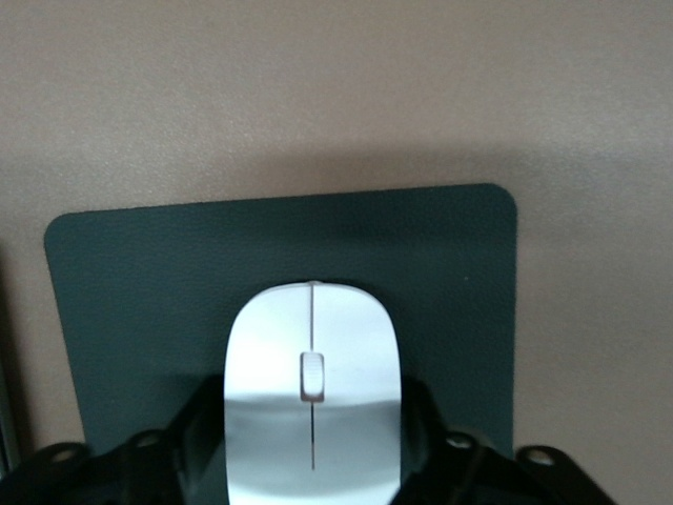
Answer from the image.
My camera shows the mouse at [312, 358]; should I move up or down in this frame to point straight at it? up
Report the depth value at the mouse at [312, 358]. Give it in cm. 13.3 centimetres
